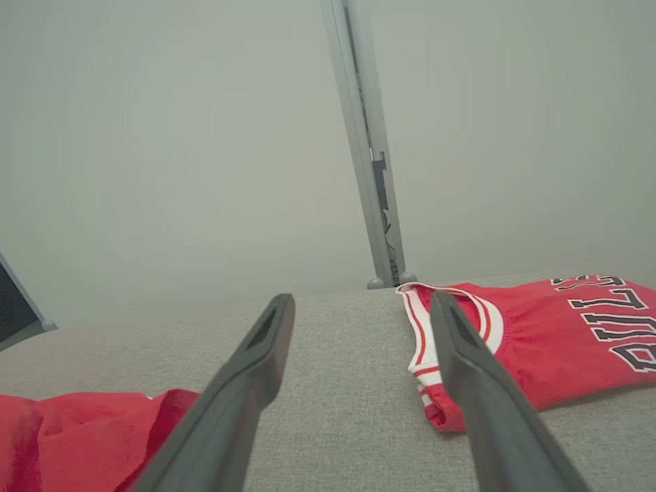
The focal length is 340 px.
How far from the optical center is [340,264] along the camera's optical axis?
0.767 metres

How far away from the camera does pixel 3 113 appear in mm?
761

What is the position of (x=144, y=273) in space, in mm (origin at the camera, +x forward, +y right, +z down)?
(881, -457, 69)

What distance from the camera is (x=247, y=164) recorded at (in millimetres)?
709

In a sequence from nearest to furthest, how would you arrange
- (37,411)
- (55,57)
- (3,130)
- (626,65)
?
(37,411) < (626,65) < (55,57) < (3,130)

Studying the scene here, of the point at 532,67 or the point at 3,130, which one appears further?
the point at 3,130

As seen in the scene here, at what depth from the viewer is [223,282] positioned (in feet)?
2.777

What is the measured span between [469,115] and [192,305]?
77.6cm

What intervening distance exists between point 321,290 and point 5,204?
31.94 inches

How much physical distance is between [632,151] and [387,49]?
0.480 meters

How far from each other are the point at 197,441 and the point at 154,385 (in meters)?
0.338

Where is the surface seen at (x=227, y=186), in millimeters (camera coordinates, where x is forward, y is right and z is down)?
(738, -212, -125)

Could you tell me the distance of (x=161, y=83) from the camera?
672 millimetres

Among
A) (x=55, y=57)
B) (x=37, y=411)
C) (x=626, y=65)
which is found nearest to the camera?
(x=37, y=411)

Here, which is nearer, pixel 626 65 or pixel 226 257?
pixel 626 65

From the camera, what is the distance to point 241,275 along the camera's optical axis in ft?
2.716

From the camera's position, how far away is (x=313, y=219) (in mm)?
733

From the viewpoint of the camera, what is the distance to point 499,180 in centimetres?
62.9

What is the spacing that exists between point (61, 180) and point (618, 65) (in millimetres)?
1143

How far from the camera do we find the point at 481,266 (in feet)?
2.343

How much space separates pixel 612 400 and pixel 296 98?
62.5 centimetres

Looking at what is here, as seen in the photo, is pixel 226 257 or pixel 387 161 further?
pixel 226 257

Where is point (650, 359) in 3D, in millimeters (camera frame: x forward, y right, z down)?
(216, 230, 81)
